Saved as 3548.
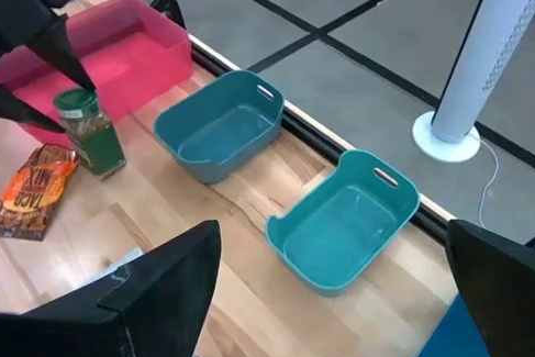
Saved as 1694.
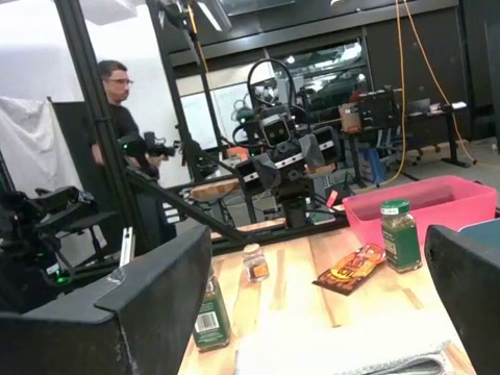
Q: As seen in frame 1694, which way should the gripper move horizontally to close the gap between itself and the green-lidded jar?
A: right
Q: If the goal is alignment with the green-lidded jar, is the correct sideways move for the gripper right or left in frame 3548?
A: left
